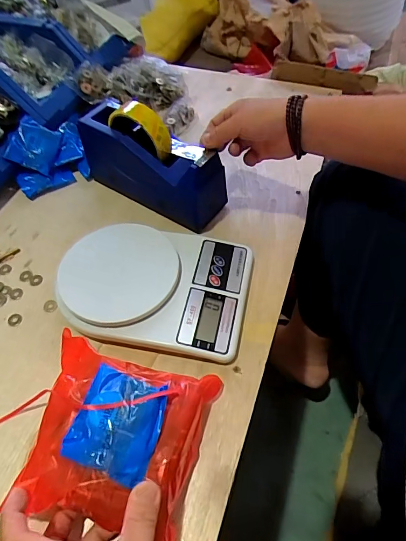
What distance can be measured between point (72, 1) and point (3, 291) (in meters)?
0.59

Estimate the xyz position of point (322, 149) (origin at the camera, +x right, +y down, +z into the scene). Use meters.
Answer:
(0.127, -0.129, 0.409)

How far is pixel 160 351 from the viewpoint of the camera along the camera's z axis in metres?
0.41

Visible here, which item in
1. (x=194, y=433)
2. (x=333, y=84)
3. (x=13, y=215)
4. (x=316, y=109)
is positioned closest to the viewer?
(x=194, y=433)

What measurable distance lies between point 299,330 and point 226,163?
327 millimetres

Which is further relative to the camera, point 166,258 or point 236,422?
point 166,258

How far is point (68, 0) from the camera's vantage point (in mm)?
717

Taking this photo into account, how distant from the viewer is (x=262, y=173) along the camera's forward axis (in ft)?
1.85

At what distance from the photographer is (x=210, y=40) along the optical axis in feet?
4.20

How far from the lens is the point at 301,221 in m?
0.51

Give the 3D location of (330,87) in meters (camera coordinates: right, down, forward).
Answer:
(0.228, -0.326, 0.684)

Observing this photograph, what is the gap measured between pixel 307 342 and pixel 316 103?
1.372 ft

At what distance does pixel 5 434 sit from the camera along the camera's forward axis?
36.4 centimetres

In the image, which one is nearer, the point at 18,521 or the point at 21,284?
the point at 18,521

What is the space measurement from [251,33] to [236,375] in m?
1.12

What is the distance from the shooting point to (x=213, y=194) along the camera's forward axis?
49.2 centimetres

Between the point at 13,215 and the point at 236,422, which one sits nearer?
the point at 236,422

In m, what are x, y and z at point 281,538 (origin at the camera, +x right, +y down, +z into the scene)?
(0.129, 0.437, 0.627)

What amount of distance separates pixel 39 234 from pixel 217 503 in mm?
390

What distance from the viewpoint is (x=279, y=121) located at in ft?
1.33

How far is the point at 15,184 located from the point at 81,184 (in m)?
0.10

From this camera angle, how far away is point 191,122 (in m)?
0.64

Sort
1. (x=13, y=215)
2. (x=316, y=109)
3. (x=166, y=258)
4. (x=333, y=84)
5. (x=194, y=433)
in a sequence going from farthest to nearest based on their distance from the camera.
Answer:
(x=333, y=84) > (x=13, y=215) > (x=166, y=258) > (x=316, y=109) > (x=194, y=433)
